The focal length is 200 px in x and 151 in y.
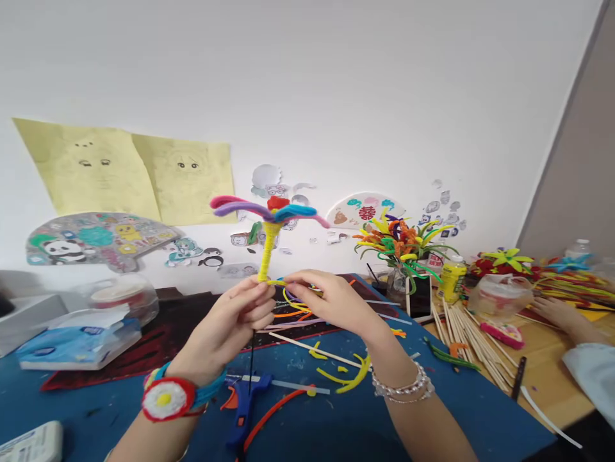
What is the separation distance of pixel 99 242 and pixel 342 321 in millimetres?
717

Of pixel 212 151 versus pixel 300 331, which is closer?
pixel 300 331

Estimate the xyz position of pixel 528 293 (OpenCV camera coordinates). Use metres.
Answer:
(0.579, 0.218, 0.494)

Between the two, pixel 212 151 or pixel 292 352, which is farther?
pixel 212 151

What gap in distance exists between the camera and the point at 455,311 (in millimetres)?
586

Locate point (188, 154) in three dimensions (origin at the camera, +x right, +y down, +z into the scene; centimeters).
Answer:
(-31.2, -26.7, 56.5)

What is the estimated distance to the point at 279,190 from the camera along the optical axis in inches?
25.28

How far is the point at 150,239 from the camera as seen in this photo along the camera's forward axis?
60.4 centimetres

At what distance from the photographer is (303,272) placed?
248mm

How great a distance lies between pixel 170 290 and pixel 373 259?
729mm

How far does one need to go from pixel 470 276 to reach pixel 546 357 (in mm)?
442

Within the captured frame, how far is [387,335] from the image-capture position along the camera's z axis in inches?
8.38

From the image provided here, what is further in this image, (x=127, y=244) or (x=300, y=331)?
(x=127, y=244)

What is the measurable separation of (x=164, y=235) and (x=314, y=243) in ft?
1.503

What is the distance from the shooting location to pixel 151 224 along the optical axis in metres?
0.592

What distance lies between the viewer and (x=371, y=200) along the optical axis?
739 millimetres

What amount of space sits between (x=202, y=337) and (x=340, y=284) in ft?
0.512

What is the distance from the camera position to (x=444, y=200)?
0.831 m

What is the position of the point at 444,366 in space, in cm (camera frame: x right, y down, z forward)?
(26.8, 34.8, 36.9)

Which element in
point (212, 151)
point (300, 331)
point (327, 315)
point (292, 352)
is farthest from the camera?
point (212, 151)

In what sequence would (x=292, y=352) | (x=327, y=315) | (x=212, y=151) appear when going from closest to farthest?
(x=327, y=315)
(x=292, y=352)
(x=212, y=151)

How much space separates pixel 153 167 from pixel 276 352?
65.6 centimetres

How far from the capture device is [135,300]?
482 millimetres
